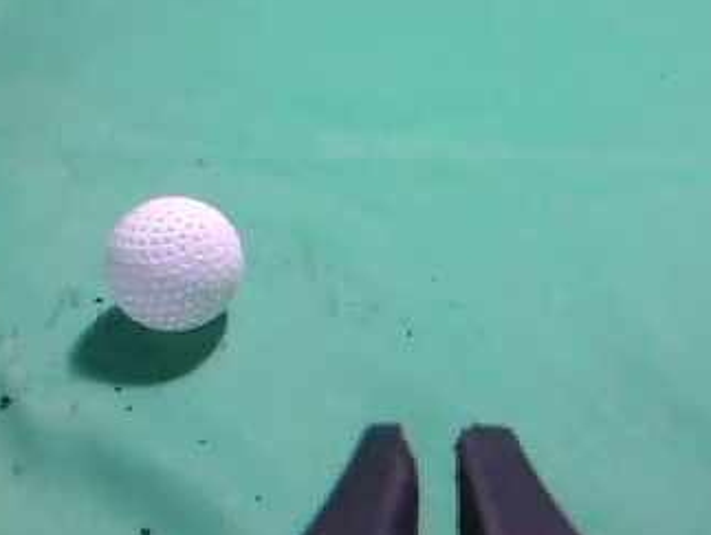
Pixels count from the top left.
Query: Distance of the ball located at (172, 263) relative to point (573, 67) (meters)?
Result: approx 0.20 meters
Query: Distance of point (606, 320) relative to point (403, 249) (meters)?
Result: approx 0.07 meters
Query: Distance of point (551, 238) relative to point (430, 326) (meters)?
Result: approx 0.06 meters
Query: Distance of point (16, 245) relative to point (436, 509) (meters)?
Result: approx 0.18 meters
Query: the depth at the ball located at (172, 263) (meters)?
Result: Roughly 0.31 meters.
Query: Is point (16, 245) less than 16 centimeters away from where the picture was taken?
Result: no
